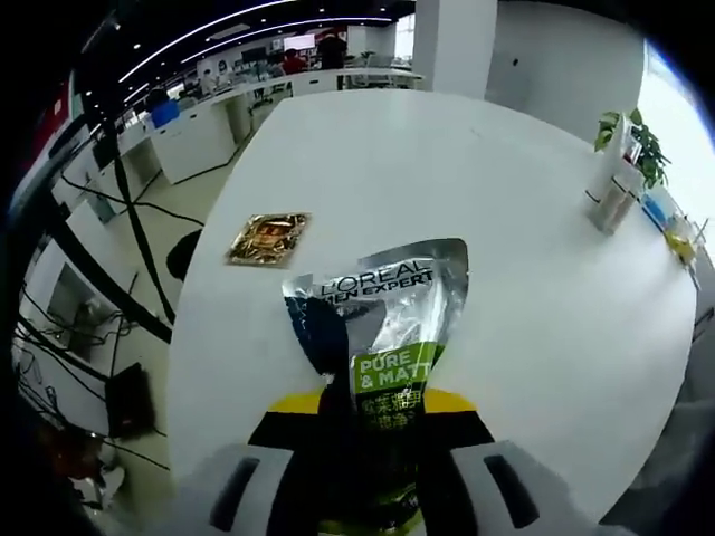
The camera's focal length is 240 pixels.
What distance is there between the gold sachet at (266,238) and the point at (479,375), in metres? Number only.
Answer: 0.197
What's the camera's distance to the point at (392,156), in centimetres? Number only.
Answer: 28.1
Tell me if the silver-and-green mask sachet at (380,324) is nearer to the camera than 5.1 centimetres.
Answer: no
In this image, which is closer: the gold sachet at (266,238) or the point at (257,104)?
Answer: gold sachet at (266,238)
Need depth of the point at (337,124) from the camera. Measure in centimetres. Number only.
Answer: 37.5
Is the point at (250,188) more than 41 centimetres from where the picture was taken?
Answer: no
